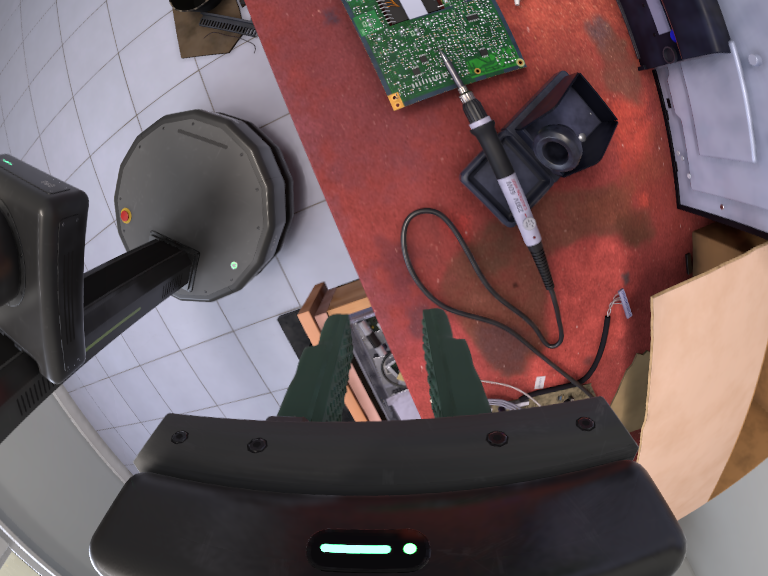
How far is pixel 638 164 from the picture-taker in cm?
30.8

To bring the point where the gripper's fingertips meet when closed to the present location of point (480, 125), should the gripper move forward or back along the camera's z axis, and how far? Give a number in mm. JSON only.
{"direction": "forward", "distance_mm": 111}

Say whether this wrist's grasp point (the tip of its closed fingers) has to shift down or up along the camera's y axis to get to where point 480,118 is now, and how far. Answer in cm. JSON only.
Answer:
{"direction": "up", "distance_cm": 16.5}

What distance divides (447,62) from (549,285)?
23.3cm

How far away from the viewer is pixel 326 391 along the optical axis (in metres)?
0.106

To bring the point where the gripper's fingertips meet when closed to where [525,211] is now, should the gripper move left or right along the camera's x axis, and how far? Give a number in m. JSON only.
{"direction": "right", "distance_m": 0.128}

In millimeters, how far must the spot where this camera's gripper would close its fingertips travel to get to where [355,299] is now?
289

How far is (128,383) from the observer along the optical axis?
1401 millimetres

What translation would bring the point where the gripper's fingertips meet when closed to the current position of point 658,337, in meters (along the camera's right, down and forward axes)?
(0.215, 0.019, 0.056)

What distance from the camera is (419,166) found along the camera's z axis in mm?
325

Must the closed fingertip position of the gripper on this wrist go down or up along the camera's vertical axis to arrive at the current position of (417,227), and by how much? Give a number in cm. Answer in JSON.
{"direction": "up", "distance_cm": 8.0}

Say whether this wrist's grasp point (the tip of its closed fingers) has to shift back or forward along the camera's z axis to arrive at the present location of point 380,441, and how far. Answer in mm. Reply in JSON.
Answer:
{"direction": "back", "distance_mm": 95}

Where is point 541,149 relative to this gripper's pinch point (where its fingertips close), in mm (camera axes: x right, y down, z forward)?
(130, -135, 97)

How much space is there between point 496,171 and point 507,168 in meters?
0.010

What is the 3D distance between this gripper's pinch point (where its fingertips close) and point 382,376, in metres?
0.385

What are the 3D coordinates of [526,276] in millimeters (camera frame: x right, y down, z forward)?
(154, -12, 361)

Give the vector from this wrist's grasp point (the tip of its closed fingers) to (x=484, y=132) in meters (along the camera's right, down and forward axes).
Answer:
(0.085, -0.153, 0.113)

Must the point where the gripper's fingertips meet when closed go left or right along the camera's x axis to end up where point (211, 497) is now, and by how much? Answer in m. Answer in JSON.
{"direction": "left", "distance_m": 0.034}

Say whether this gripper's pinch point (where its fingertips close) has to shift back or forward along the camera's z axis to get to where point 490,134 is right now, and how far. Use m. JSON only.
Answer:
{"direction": "forward", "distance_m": 0.113}
